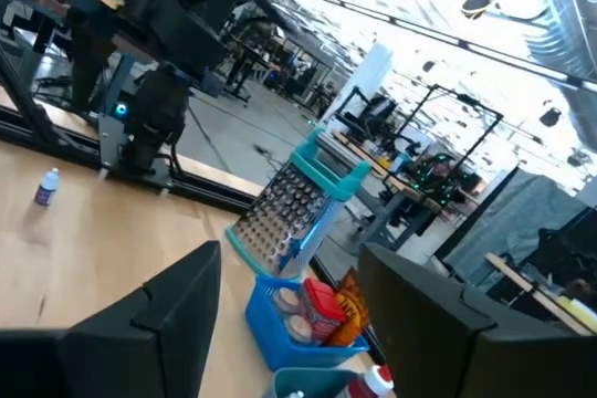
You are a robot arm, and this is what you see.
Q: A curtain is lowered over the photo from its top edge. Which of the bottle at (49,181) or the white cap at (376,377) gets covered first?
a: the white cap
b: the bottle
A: b
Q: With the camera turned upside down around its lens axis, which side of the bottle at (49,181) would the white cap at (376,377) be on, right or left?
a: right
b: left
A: b
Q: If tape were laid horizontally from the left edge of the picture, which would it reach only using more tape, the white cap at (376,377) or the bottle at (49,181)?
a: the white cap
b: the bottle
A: a
